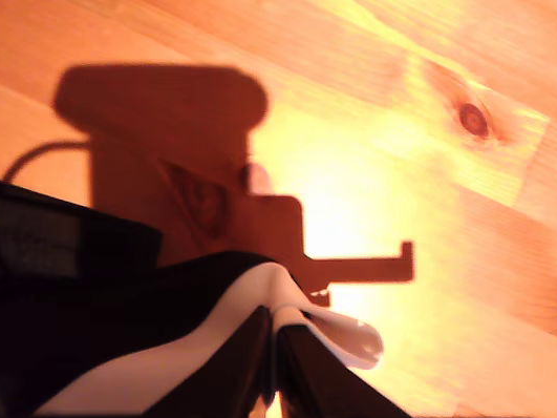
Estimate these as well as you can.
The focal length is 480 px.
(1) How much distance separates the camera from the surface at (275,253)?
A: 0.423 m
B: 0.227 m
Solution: B
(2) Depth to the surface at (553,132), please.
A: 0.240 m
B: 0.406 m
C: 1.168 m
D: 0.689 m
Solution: A
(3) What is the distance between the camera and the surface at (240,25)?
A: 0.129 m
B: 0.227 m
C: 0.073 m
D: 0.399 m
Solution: B
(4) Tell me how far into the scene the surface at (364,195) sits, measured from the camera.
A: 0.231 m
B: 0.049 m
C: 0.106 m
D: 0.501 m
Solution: A
